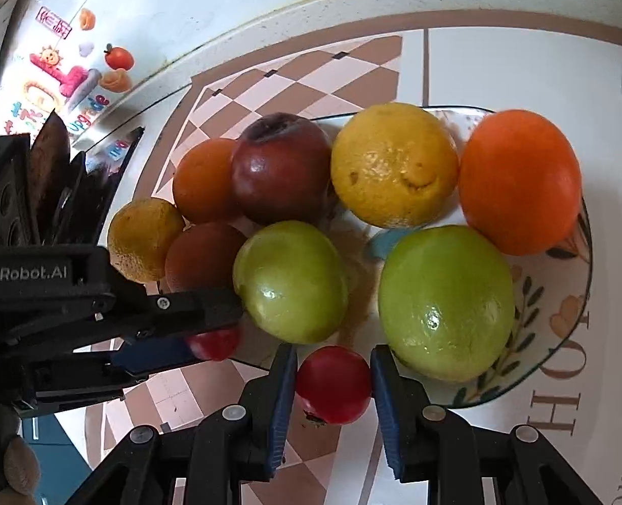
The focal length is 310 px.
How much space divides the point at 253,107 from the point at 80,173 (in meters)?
0.325

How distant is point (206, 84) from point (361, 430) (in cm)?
43.4

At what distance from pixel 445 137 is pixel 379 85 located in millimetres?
135

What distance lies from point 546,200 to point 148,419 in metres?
0.314

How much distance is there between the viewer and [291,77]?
27.9 cm

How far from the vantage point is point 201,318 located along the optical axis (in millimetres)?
124

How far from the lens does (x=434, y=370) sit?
101 mm

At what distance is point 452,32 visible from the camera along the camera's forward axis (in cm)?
21.1

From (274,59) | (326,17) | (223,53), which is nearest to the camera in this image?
(326,17)

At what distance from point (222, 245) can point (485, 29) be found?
0.287 meters

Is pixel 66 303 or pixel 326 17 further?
pixel 326 17

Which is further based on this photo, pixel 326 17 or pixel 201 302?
pixel 326 17

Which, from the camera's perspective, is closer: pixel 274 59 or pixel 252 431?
pixel 252 431

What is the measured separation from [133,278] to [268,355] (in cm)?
10.1

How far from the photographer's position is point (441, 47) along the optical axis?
0.686ft

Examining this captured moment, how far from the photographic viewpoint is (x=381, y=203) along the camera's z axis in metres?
0.127

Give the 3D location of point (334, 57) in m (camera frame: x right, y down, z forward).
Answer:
(0.020, -0.191, 0.262)

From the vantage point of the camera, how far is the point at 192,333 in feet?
0.411

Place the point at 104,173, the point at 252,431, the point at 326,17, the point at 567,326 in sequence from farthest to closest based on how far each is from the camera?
the point at 104,173
the point at 326,17
the point at 567,326
the point at 252,431

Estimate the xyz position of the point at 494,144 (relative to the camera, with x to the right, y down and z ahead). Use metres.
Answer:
(0.068, -0.042, 0.098)

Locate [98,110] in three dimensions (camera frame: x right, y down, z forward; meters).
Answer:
(-0.450, -0.305, 0.494)

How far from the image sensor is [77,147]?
0.624 meters

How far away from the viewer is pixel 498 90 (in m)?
0.172
